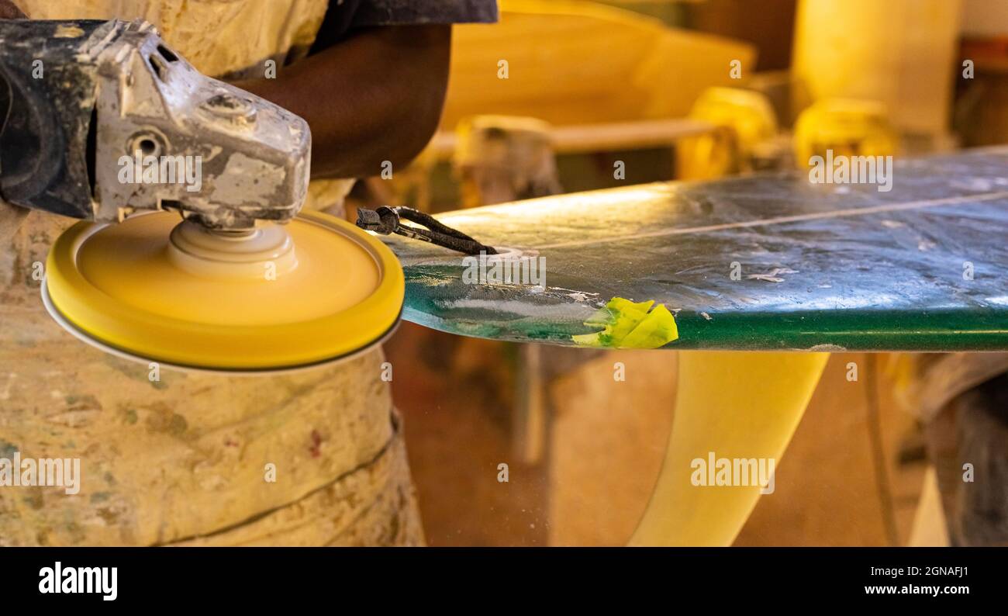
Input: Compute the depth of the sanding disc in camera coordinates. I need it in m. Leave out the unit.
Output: 0.876
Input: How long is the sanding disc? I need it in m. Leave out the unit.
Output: 0.200
